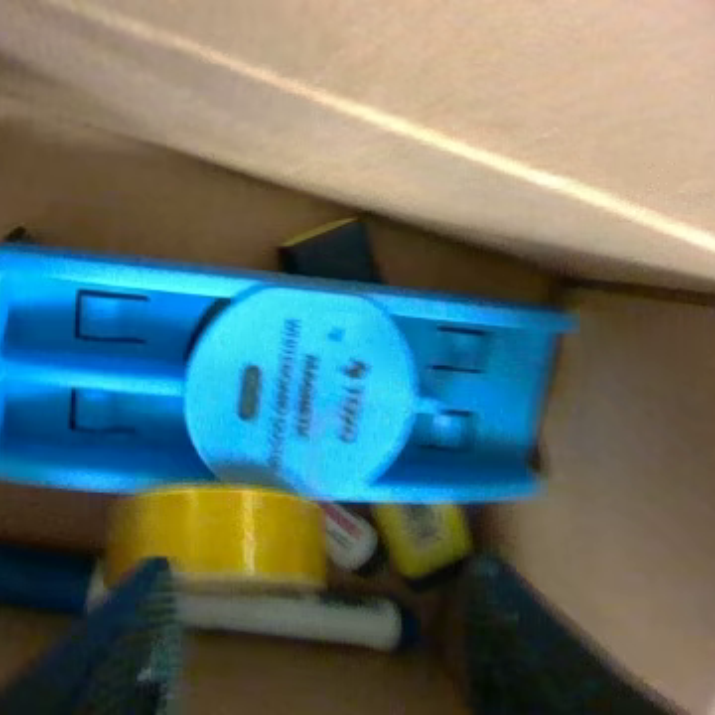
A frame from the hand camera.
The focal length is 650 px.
Input: Is the yellow tape roll at 239,535 beyond where the jaws end up after a 7.5 cm advance along their pointing direction? Return a boolean.
Output: False
Input: how much to nudge the hand left or right for the yellow tape roll at 239,535
Answer in a sentence.
Output: The TCP must translate sideways to align with the yellow tape roll at 239,535, by 1.8 cm to the left.
